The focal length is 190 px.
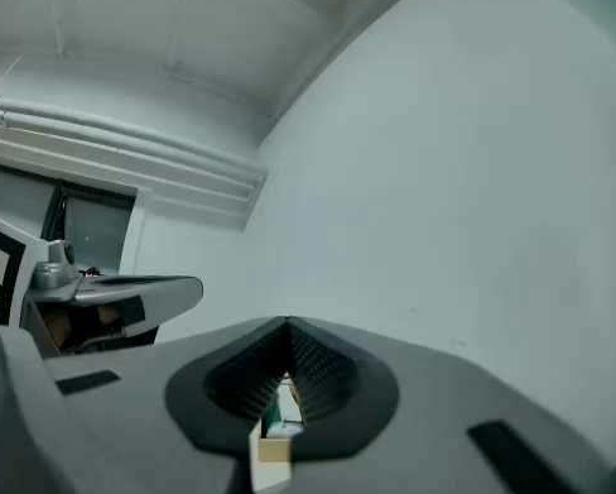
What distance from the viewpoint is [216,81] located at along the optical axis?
1.41m

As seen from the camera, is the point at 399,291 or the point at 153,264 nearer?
the point at 399,291

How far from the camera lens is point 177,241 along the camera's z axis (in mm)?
1314

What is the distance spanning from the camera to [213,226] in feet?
5.06

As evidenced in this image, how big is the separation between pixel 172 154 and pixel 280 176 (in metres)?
0.80

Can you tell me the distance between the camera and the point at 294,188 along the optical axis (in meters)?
1.10

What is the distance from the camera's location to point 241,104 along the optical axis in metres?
1.69

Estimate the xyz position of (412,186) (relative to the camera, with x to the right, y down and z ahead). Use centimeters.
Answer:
(33.7, -18.5, 55.3)

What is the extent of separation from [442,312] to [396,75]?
0.90 metres

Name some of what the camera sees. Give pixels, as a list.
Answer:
- box [279, 416]

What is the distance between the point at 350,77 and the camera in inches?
31.62

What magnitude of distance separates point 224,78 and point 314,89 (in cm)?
117.3

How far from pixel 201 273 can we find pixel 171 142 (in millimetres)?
1031

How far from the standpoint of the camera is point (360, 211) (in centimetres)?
71.1

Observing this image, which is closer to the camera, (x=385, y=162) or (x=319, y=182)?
(x=385, y=162)

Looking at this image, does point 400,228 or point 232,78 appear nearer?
point 400,228

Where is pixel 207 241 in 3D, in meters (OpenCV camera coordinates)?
(-0.859, -0.029, 1.490)

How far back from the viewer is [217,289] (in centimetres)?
149.9
